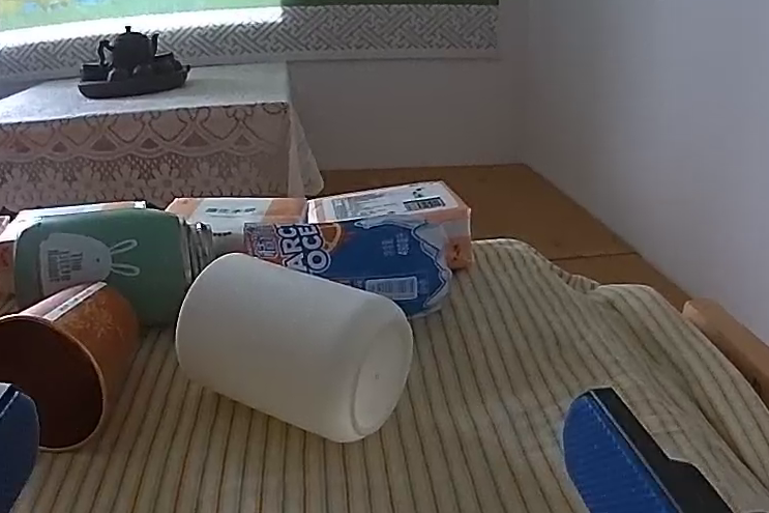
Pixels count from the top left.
Q1. Which side of the rabbit would I tap, left or right as seen in the image, to move it closer to the white cup located at (296, 361)?
A) right
B) left
A1. B)

Q2. After the wrist spins the camera half a turn around its viewing axis, where would the white cup located at (296, 361) be relative to the rabbit: right or left?
A) left
B) right
A2. A)

